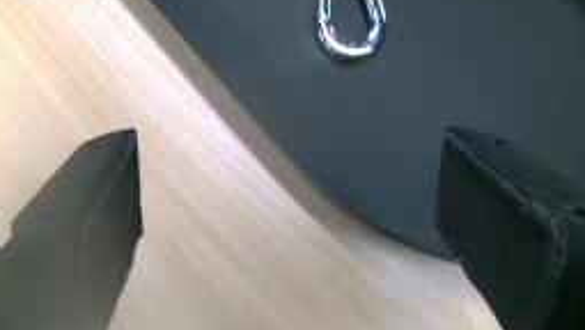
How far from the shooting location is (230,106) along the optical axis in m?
0.171

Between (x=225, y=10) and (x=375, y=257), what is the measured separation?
9.9 centimetres

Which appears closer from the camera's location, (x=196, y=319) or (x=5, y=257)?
(x=5, y=257)

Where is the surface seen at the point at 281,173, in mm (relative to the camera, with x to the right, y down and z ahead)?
(-4, 3, 170)

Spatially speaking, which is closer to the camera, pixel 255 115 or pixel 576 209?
pixel 576 209

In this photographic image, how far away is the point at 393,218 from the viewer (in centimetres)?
17.0

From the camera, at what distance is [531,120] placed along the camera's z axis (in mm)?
173

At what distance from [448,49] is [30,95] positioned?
0.483ft

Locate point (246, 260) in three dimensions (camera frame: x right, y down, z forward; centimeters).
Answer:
(-1.6, 3.2, 16.8)

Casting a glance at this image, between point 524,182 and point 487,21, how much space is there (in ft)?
0.366

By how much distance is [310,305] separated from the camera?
0.168m

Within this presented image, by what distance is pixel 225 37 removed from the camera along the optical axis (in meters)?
0.172

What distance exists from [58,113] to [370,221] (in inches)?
4.47

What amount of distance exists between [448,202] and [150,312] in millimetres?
109

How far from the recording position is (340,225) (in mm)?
170

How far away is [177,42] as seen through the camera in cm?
17.1

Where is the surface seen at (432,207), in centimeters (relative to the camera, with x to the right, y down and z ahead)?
(4.6, 1.4, 17.0)

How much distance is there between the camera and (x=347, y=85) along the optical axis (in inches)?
6.77

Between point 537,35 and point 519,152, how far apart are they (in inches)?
4.07

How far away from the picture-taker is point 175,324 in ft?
0.543

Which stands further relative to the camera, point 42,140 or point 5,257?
point 42,140
